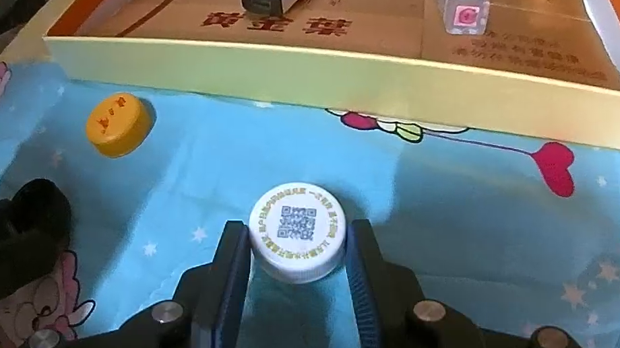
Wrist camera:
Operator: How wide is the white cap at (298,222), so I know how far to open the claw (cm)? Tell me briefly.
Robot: Something like 2.8 cm.
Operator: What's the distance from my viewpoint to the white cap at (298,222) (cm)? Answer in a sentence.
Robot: I'd say 11.9 cm.
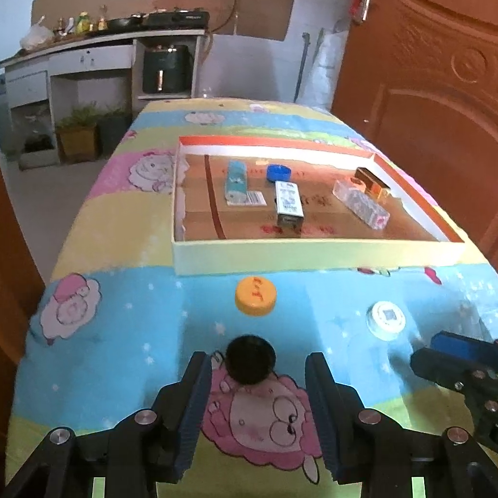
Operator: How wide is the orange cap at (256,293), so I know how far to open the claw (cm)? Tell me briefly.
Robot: Something like 2.8 cm.
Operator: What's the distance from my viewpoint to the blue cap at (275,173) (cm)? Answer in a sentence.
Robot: I'd say 33.7 cm.
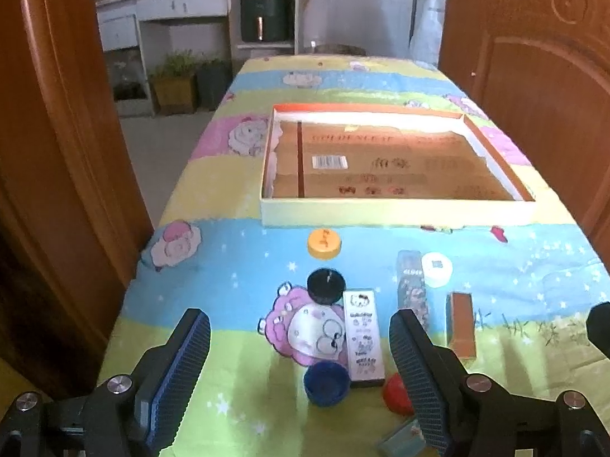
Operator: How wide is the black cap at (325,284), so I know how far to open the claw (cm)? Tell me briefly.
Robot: Something like 3.1 cm.
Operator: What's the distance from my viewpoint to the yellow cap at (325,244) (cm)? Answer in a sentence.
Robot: I'd say 30.3 cm.
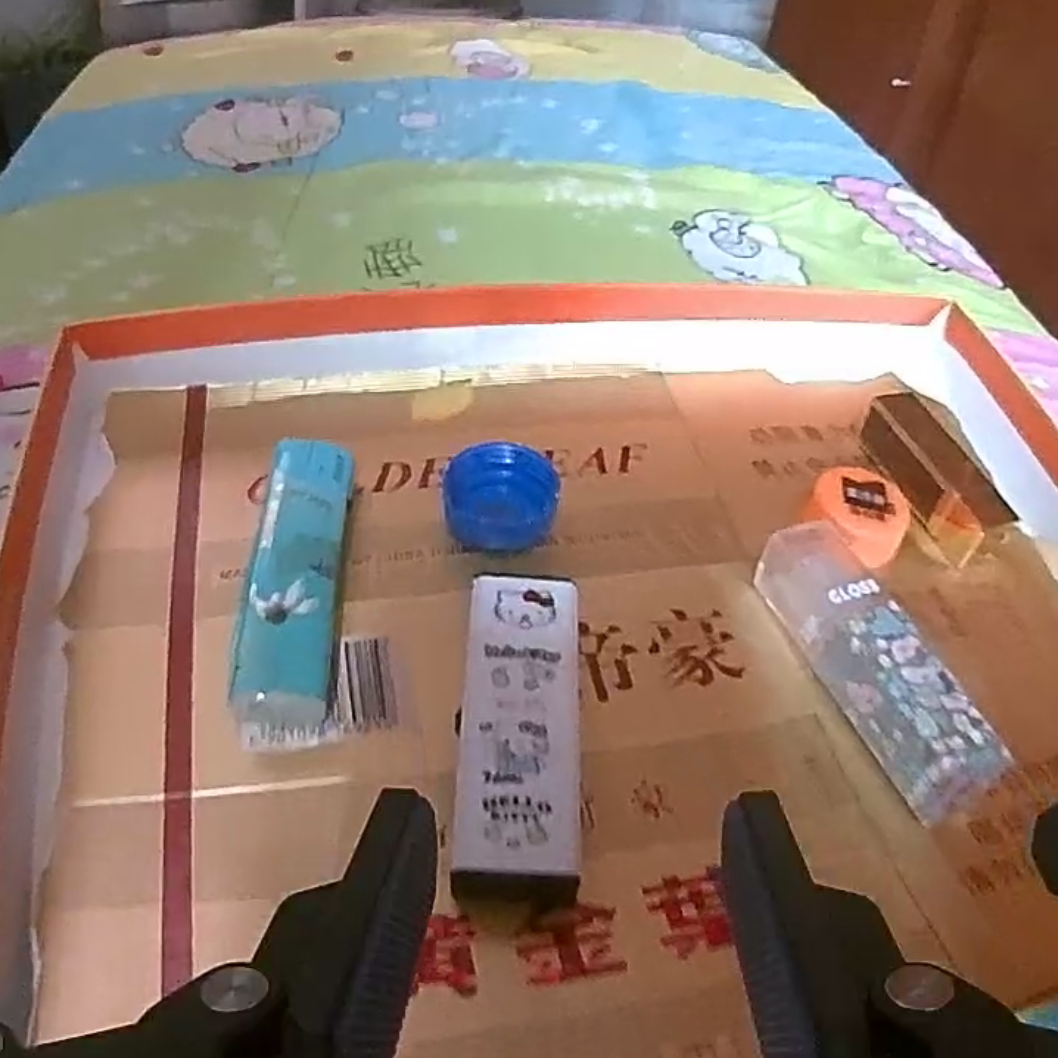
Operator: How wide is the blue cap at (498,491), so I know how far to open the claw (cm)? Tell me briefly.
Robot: Something like 3.0 cm.
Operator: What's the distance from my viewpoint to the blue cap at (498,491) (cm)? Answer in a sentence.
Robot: I'd say 23.2 cm.
